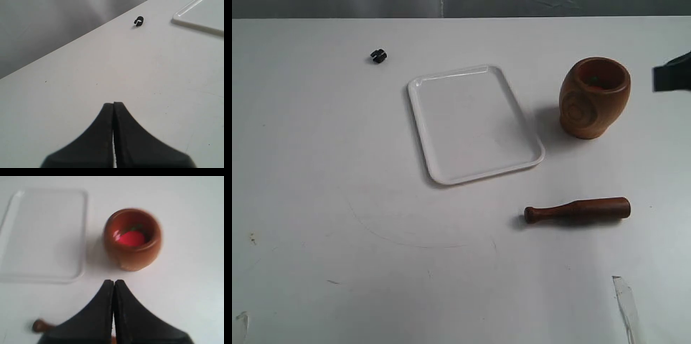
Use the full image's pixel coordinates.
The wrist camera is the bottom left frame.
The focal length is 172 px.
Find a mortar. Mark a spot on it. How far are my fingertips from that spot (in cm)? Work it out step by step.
Where the fingertips would meet: at (113, 301), depth ≈ 12.0 cm
Mortar: at (134, 254), depth ≈ 26.3 cm
Ahead = object depth - fingertip depth = 26.3 - 12.0 = 14.3 cm
Right of the fingertips ≈ 3.4 cm
Down from the fingertips ≈ -3.1 cm
Distance = √(ahead² + right² + down²) = √(14.3² + 3.4² + (-3.1)²) = 15.0 cm
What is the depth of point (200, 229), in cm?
40.5
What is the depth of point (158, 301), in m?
0.335
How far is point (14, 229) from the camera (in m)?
0.408
